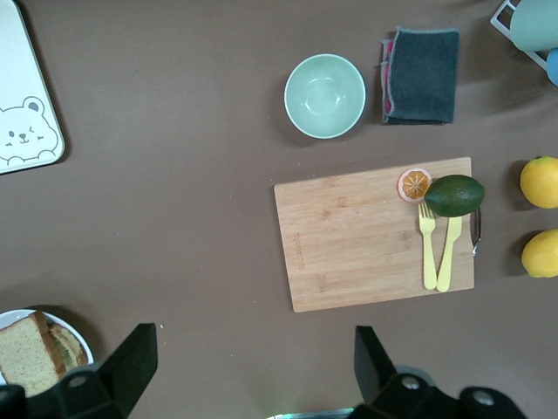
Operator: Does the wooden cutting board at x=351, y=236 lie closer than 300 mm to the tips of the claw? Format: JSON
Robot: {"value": false}
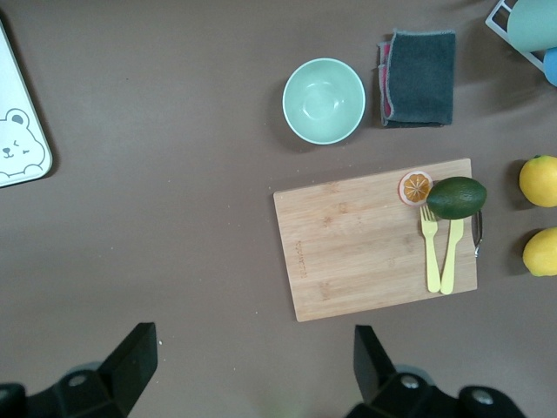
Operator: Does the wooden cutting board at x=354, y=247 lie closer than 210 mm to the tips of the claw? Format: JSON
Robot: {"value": false}
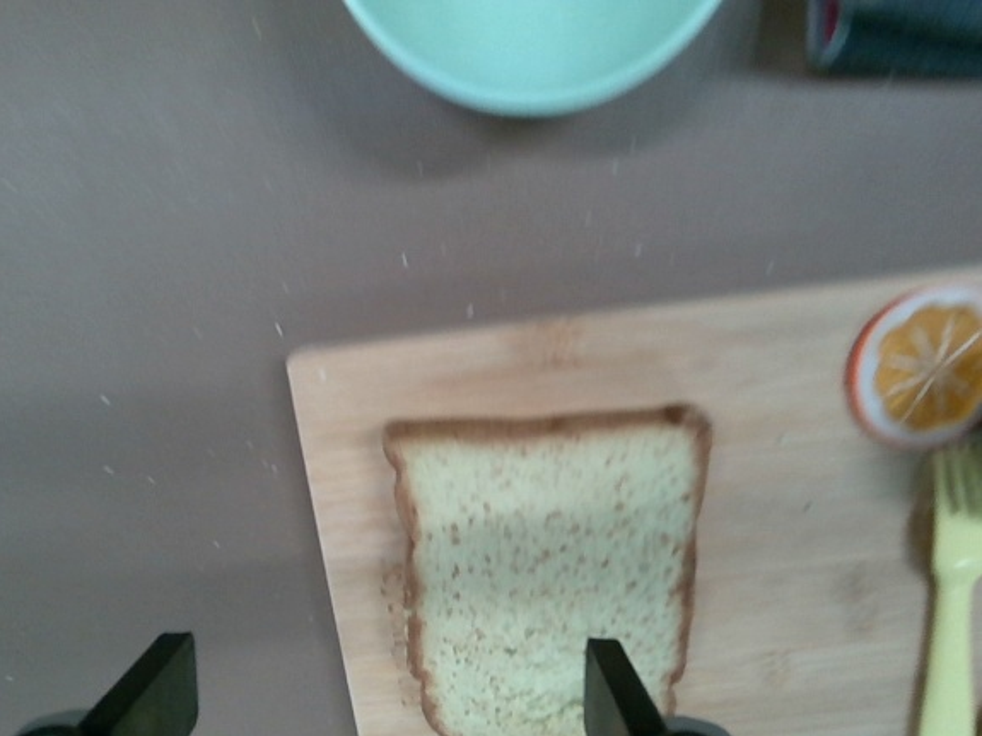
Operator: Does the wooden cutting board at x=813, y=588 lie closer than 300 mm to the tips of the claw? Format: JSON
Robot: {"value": true}
